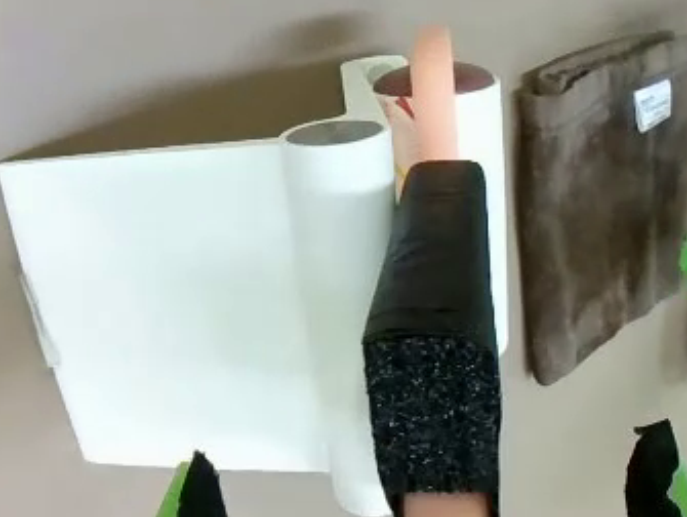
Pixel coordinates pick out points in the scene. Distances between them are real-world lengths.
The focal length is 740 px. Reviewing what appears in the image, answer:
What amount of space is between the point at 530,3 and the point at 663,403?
1.142 ft

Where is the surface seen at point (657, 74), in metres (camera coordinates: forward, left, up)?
(0.375, -0.172, 0.100)

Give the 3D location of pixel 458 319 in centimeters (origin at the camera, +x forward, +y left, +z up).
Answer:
(11.4, -1.8, -0.9)

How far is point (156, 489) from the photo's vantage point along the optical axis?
0.259m

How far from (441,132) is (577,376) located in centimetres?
27.1

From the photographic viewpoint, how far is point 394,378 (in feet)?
0.374

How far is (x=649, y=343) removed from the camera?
480 millimetres

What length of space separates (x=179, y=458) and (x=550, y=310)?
216 millimetres

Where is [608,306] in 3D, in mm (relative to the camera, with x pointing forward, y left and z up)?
(406, -150, -28)

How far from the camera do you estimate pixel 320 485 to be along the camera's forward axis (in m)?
0.312

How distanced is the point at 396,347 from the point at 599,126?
281 mm

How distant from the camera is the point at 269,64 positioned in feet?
0.800

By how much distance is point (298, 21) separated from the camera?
0.246m

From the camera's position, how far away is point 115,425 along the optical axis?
22.4cm

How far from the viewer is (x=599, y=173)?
0.367 m

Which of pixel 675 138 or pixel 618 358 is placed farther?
pixel 618 358

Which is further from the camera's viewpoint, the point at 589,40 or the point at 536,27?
the point at 589,40

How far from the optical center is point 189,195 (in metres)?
0.188

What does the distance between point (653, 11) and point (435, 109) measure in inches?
10.14

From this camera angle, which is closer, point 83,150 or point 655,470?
point 655,470

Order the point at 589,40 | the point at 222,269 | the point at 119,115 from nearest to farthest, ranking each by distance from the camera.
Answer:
the point at 222,269, the point at 119,115, the point at 589,40

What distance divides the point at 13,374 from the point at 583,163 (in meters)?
0.274

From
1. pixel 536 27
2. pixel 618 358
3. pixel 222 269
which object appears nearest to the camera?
pixel 222 269
